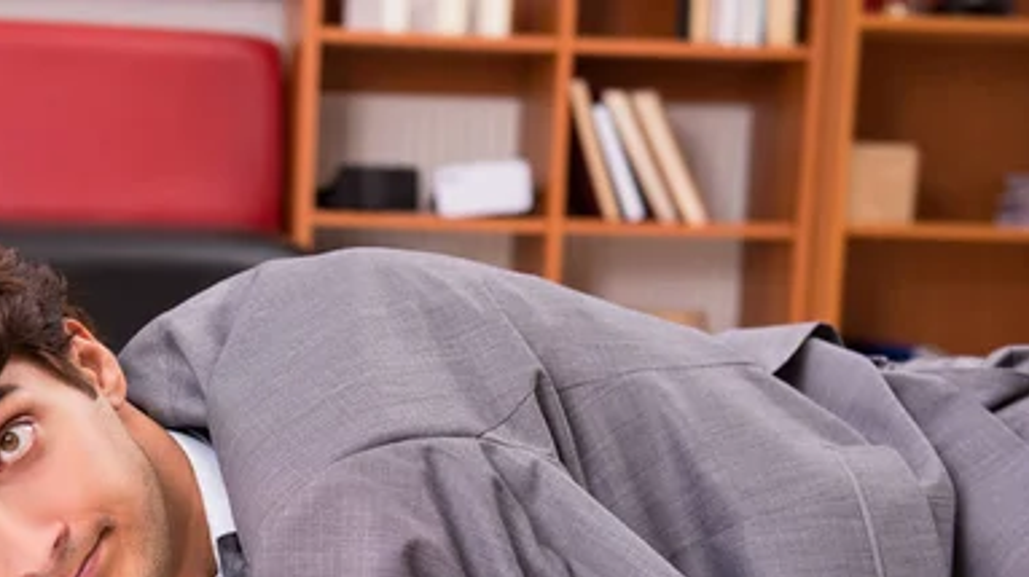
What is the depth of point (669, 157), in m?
4.21
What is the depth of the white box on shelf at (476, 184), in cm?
421.5
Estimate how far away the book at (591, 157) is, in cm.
419.5
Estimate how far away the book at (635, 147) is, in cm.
421.1
